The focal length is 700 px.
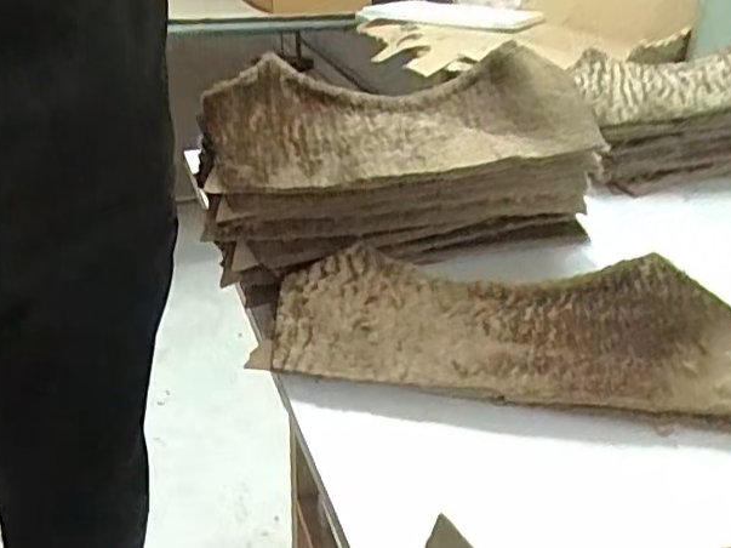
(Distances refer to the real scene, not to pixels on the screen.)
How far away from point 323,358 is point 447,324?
99 mm

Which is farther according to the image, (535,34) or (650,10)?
(535,34)

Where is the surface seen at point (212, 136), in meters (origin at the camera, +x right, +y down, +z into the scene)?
(-0.118, -0.106, 0.544)

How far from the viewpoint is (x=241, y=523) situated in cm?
124.7

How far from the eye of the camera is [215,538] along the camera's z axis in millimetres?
1211

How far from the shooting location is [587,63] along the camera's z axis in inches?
33.31

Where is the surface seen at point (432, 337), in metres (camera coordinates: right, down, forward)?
(0.049, 0.047, 0.517)

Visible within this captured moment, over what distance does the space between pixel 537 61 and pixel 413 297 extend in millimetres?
266

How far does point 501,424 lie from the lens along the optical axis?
48.8 cm

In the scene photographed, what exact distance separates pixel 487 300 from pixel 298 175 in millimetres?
179

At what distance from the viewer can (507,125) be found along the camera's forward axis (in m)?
0.643

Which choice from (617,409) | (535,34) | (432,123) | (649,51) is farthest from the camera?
(535,34)

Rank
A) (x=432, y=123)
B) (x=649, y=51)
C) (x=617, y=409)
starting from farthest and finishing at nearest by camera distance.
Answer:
(x=649, y=51) → (x=432, y=123) → (x=617, y=409)

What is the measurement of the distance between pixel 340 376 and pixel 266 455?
976 millimetres

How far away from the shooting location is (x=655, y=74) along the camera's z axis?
860 mm

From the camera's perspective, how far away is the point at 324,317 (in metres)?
0.529

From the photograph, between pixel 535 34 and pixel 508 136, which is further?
pixel 535 34

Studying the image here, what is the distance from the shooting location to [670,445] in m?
0.475

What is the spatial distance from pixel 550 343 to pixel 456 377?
78 millimetres

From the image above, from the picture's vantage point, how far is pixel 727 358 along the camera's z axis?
49.2 centimetres

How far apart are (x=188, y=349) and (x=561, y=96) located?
1.392 meters

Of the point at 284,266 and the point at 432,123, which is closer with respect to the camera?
the point at 284,266

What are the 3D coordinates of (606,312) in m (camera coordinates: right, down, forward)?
(0.182, 0.029, 0.525)
